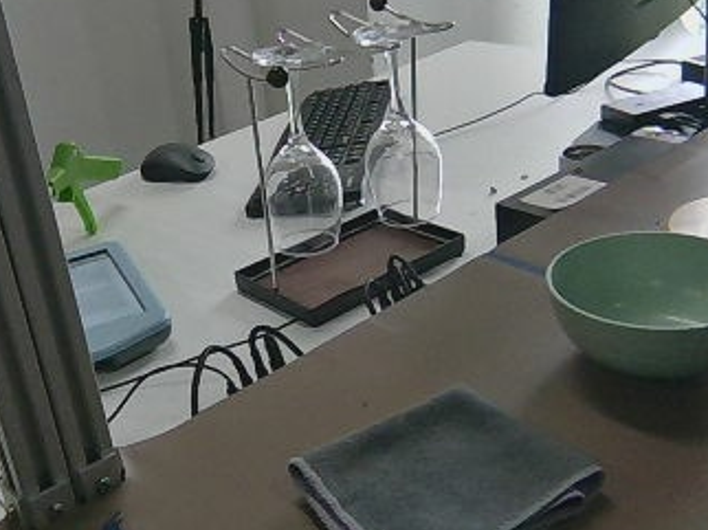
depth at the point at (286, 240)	1.01 m
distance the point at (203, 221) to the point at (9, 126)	0.72 m
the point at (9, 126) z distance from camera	0.50 m
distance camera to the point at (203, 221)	1.22 m
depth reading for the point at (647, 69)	1.54 m
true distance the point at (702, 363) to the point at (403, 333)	0.20 m
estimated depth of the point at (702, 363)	0.64 m
